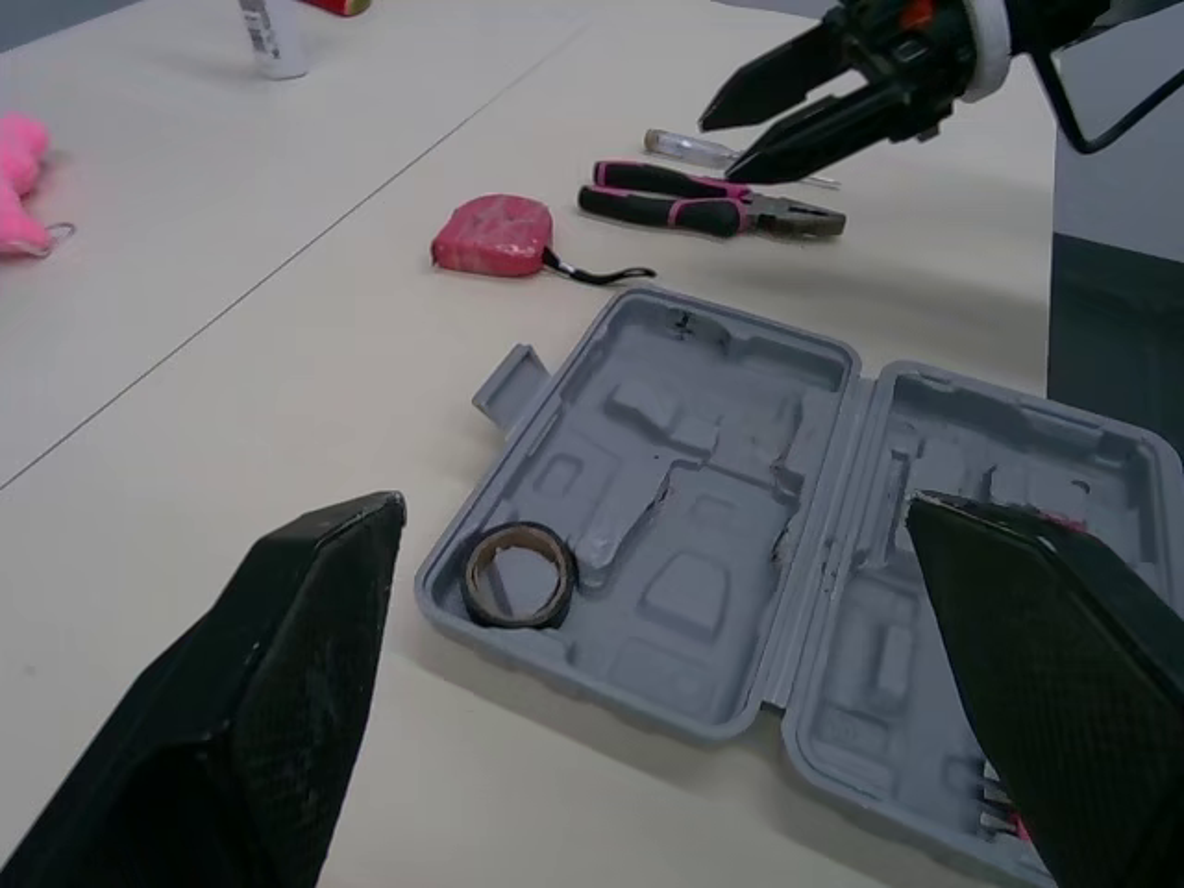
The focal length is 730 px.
Would you mind estimating how wide the black tape roll is? Answer in centimetres. No need to be exact. Don't use digits. Four centimetres
Along the viewing direction, how far away is the grey tool case? Answer in centimetres. No need to be exact. Don't use digits. Thirty centimetres
